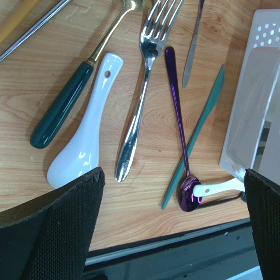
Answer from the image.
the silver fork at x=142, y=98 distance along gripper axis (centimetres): 11.3
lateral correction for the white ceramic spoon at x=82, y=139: left
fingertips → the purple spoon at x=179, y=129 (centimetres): 14.6
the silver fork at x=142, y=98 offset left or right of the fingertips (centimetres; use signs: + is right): -3.3
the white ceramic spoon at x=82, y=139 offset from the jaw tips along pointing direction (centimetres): 6.4
